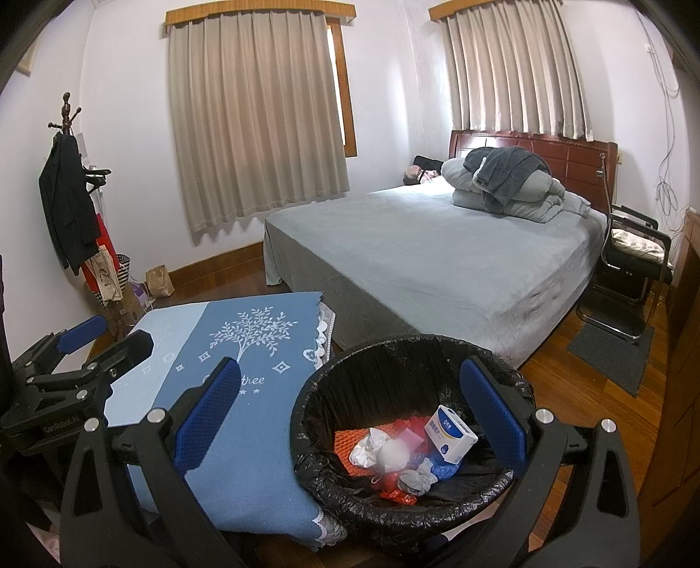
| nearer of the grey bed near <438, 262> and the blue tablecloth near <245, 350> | The blue tablecloth. |
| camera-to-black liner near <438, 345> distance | 43.6 centimetres. |
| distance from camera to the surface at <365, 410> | 43.5 centimetres. |
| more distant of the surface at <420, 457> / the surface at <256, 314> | The surface at <256, 314>. |
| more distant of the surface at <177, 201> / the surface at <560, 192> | The surface at <177, 201>. |
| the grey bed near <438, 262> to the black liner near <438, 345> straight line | 45.1 centimetres. |
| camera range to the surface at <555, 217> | 118.6 centimetres. |
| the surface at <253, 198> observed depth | 211.2 centimetres. |
